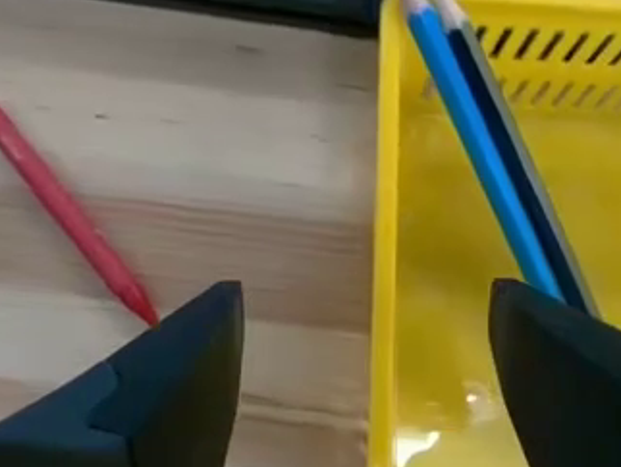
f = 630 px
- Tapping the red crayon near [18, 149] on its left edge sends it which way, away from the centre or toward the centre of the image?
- Toward the centre
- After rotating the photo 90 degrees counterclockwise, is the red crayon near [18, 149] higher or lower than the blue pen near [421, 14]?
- Lower
